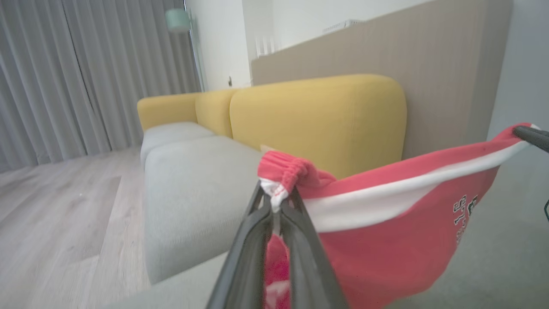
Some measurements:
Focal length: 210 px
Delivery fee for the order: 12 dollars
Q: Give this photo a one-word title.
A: Laundry
Q: Could you estimate how far point 72,16 is from the camera? Round it.
A: 2.4 metres.
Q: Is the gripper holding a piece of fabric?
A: Yes, the gripper is pinching a piece of fabric.
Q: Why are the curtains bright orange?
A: They're grey, not orange.
Q: Check whether the distance from the camera to the yellow backrest at 322,115 exceeds 1.6 metres.
A: No.
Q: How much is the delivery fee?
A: 12 dollars
